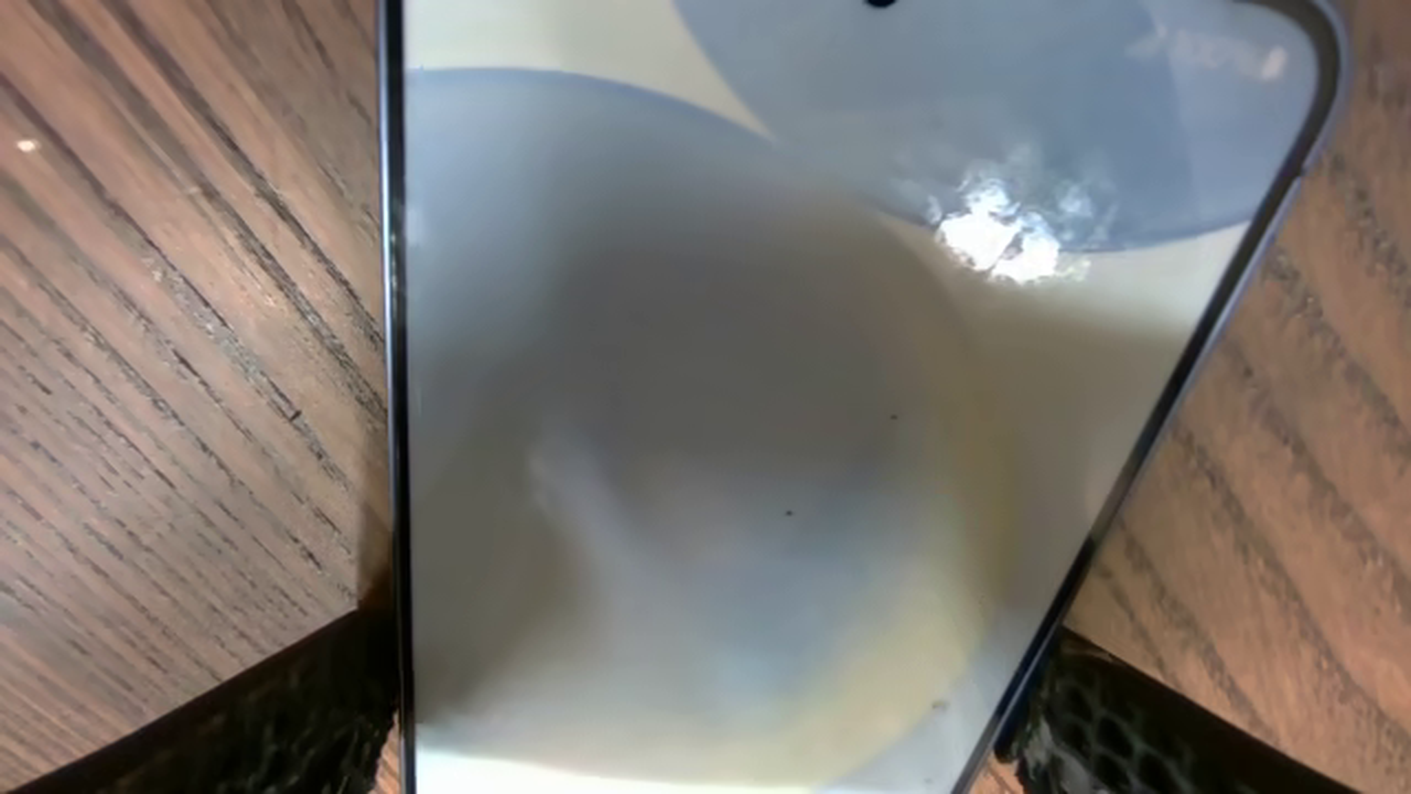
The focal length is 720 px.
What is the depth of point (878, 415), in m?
0.079
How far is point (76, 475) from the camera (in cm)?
8.4
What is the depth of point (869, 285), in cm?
7.3
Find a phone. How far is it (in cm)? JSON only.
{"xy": [825, 245], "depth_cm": 7.1}
